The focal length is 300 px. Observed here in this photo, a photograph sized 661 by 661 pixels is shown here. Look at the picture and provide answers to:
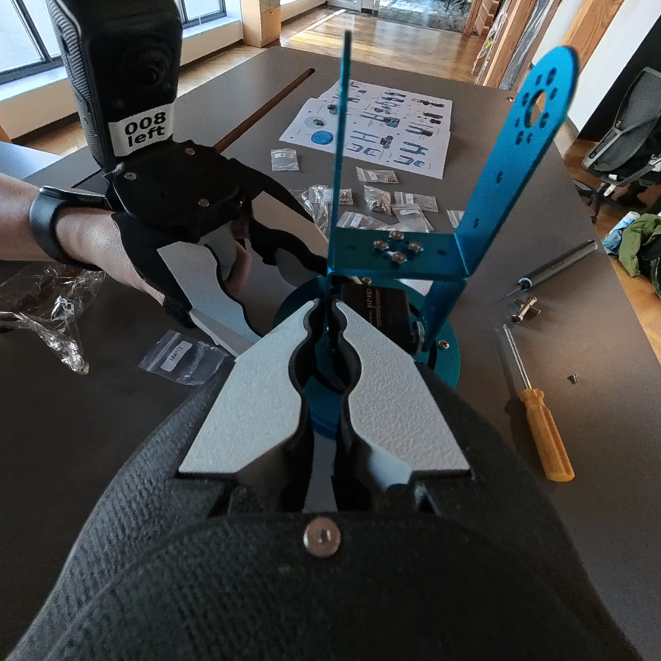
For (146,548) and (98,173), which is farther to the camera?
(98,173)

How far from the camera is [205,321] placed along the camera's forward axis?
15.7 centimetres

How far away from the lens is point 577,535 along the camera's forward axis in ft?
0.671

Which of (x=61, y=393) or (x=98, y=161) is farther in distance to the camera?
(x=61, y=393)

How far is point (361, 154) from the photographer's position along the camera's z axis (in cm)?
51.1

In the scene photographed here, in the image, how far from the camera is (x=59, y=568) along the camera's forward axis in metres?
0.166

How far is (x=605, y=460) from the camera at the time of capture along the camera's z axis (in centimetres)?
23.8

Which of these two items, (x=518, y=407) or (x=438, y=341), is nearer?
(x=438, y=341)

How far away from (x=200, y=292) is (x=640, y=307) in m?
3.033

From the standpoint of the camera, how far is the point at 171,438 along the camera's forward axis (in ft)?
0.234

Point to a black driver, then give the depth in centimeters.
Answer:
(558, 263), 36.4 centimeters

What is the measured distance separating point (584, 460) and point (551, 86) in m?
0.267

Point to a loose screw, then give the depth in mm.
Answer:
(572, 377), 280 mm

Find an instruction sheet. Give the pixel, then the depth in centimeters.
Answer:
(376, 127), 58.3 centimeters

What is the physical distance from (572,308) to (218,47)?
6183 mm

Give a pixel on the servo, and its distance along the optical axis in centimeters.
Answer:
(372, 300), 17.3 centimeters

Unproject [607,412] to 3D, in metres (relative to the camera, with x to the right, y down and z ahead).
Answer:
(0.243, 0.071, 0.264)

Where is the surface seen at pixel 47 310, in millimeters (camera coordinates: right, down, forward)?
(-251, -19, 263)

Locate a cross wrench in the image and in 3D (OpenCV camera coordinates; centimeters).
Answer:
(525, 310), at (20.6, -2.2, 31.8)

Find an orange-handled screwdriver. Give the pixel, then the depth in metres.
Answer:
(542, 431), 0.233 metres

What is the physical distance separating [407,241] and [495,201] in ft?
0.110

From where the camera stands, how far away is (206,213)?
179 mm

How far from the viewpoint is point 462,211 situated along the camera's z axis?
43.3cm
